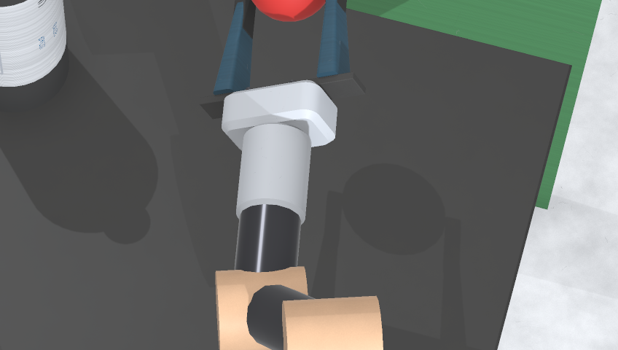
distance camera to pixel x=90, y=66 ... 193 cm
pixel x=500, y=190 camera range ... 189 cm
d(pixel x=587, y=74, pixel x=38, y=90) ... 93 cm
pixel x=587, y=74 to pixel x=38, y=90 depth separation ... 77 cm
